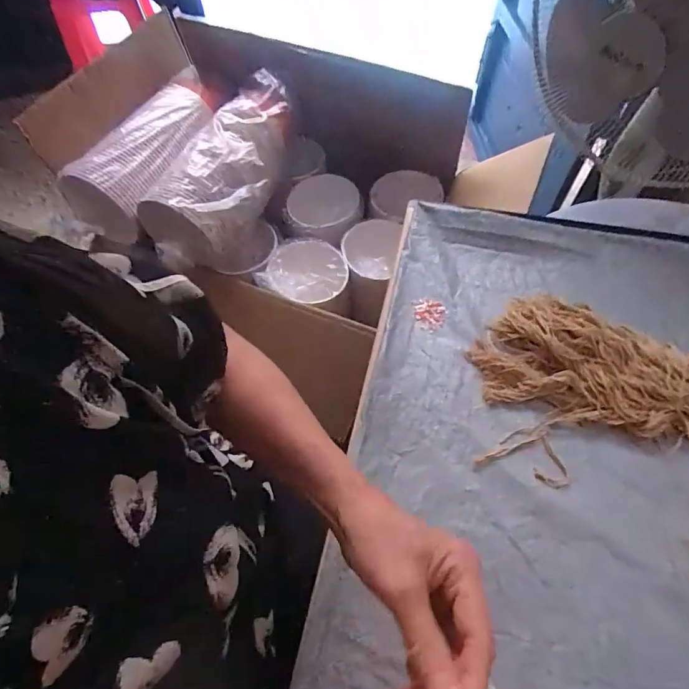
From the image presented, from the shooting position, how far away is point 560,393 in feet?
1.827

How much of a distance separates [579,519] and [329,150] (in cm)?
103.0

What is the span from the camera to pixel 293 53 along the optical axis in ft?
3.075

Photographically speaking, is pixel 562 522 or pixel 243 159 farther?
pixel 243 159

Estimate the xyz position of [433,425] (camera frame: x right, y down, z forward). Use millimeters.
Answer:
(110, 99, 563)

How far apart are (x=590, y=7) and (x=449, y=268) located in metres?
0.550

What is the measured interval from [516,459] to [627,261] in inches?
14.16

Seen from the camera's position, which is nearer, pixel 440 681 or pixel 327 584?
pixel 440 681

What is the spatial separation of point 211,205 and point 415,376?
0.478m

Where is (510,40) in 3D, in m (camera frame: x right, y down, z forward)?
(0.514, -0.942, 1.404)

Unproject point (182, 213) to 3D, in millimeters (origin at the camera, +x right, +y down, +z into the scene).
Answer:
(-284, -230, 796)

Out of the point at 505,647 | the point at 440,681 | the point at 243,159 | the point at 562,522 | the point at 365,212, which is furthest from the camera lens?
the point at 365,212

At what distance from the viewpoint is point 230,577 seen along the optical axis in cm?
31.2

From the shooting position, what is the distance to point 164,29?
38.34 inches

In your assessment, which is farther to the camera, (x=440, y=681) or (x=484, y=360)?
(x=484, y=360)

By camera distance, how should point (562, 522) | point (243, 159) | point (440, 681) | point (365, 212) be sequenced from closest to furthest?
point (440, 681), point (562, 522), point (243, 159), point (365, 212)

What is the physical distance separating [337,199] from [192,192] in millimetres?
352

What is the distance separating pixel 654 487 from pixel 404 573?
1.289 feet

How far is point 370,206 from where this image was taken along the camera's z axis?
3.363 ft

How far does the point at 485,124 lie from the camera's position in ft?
5.538

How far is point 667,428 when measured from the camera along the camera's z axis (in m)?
0.532

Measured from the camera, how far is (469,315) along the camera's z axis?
637 millimetres

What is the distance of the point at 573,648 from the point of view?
1.447 ft
